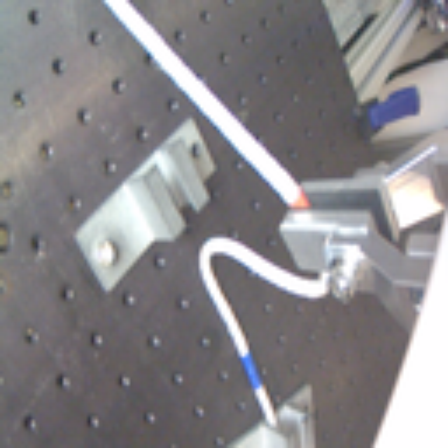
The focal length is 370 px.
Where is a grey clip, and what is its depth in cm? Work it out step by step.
Location: (152, 215)
Edge pixels: (92, 268), (208, 151)
Apparent size = sqrt((208 - 92)^2 + (268 - 151)^2) = 165 px
True size ≈ 8.9 cm
Distance = focal length * true size / apparent size = 370 * 8.9 / 165 = 20.0 cm
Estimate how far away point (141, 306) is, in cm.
20.9
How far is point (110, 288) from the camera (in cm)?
19.5
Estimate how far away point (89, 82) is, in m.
0.190
